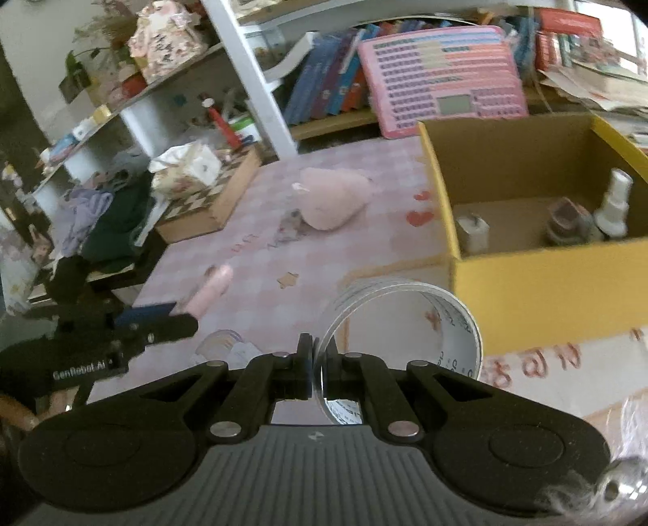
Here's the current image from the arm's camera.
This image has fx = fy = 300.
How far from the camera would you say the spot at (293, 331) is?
roughly 30.9 cm
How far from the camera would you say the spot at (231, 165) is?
roughly 60.5 cm
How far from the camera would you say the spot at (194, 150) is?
roughly 54.1 cm
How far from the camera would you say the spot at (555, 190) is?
roughly 29.0 cm
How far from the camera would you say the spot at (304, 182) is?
roughly 35.6 cm
